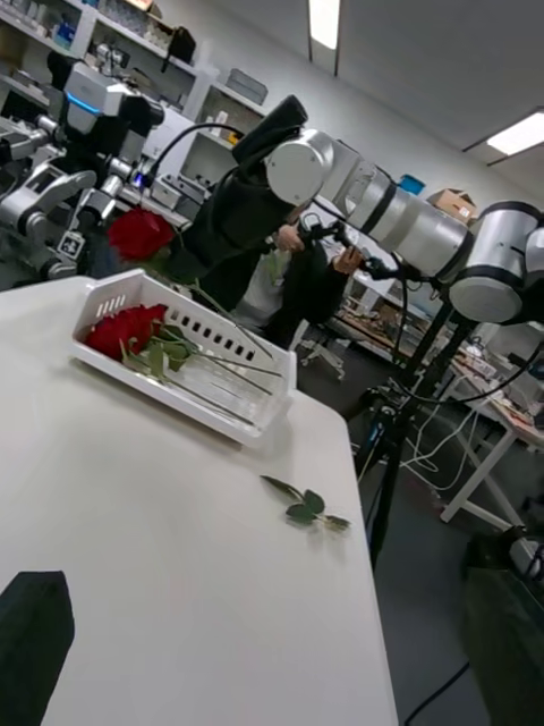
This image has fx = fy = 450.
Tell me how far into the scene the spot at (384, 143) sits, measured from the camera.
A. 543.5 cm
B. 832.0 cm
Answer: A. 543.5 cm
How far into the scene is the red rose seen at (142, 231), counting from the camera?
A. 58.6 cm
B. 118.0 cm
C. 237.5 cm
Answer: A. 58.6 cm
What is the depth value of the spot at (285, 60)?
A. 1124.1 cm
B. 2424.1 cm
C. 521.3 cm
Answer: C. 521.3 cm
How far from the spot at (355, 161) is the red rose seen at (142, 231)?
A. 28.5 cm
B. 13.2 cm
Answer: A. 28.5 cm
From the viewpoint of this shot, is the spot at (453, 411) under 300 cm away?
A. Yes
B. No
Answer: B. No
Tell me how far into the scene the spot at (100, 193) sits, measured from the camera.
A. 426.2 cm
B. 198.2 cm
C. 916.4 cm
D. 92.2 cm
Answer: B. 198.2 cm
